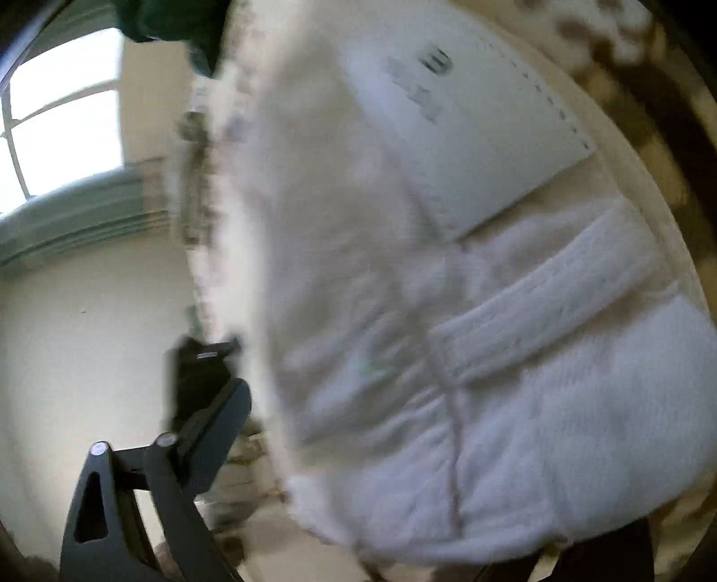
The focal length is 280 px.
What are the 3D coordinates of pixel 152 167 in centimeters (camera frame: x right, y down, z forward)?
(-151.2, -101.1, 145.3)

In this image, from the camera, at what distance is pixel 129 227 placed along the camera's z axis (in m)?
1.777

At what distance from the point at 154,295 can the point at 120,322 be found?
383mm

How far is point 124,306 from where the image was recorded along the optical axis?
5.429 feet

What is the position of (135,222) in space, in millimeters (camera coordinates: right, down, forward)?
(-1936, -705, 1779)

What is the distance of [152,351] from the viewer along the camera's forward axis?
66.11 inches

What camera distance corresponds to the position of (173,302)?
6.265 feet

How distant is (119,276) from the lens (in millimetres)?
1698

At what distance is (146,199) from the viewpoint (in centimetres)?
167.4

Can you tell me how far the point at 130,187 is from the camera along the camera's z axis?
1.465 metres

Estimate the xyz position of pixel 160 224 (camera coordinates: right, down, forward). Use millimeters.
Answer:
(-1782, -720, 1989)

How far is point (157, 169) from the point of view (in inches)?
58.89

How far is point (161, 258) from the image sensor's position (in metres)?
1.967
